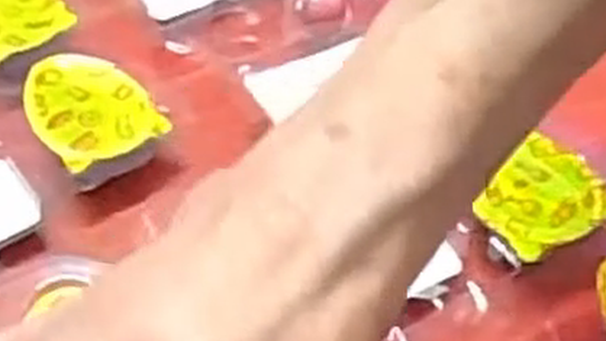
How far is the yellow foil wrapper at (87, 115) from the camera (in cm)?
35.3
